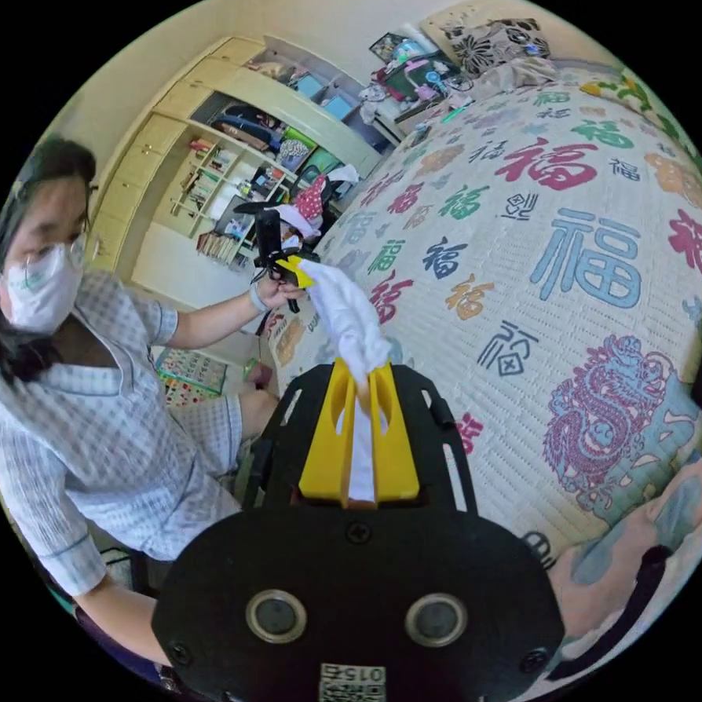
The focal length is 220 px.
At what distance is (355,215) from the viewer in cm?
82.0

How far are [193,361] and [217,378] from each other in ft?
1.058

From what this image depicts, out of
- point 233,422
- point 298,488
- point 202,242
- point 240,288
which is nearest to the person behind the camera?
point 298,488

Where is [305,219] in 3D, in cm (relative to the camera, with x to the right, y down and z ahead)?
(-30.6, -85.8, 129.7)

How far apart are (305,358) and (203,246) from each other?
2287 mm

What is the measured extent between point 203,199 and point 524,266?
3128mm

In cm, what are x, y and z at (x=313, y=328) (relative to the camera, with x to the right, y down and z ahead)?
(-11.3, -6.8, 66.2)

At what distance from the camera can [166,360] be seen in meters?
1.660

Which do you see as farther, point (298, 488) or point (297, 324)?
point (297, 324)

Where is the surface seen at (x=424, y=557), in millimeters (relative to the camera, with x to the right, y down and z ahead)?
(16, 47, 35)

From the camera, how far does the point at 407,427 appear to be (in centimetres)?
7.6

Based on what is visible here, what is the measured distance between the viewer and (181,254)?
7.308ft

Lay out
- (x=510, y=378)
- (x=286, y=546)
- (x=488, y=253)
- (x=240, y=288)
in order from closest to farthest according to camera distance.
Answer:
1. (x=286, y=546)
2. (x=510, y=378)
3. (x=488, y=253)
4. (x=240, y=288)

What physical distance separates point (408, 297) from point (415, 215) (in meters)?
0.261

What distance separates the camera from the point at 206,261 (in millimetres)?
2392

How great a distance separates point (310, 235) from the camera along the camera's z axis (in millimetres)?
1367

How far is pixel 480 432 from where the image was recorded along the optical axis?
8.45 inches

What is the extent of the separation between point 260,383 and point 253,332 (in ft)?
4.336

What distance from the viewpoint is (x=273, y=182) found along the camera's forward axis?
192.4cm

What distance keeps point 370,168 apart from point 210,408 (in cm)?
279.4

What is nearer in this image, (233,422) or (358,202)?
(233,422)

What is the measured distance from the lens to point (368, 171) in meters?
2.085
